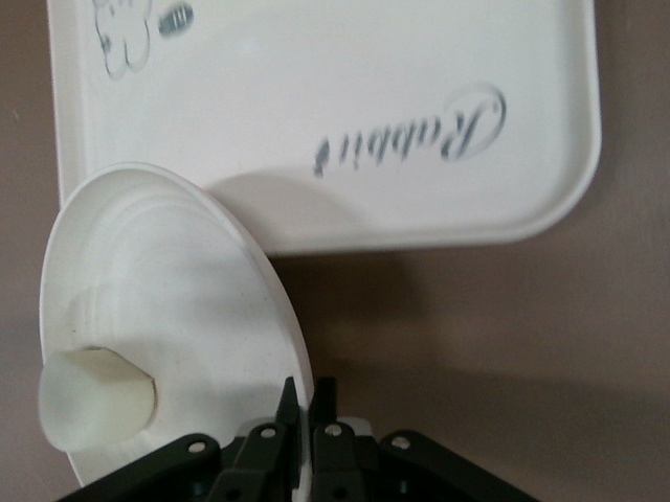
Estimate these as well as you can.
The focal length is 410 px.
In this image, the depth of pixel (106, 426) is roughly 20.0 centimetres.
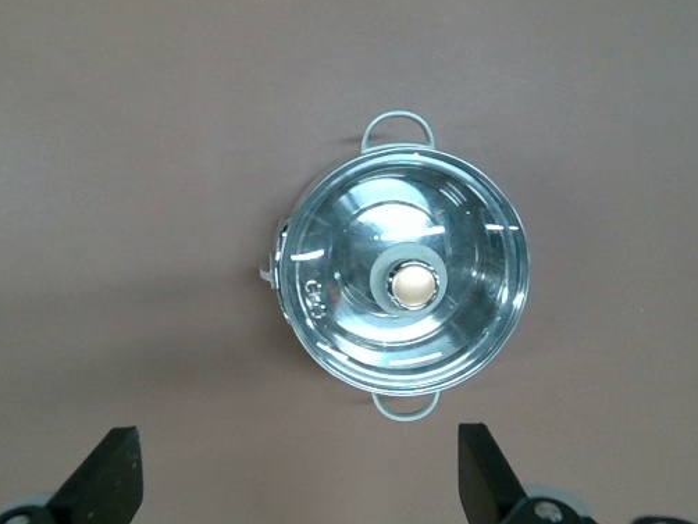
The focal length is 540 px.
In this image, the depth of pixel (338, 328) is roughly 58.7 centimetres.
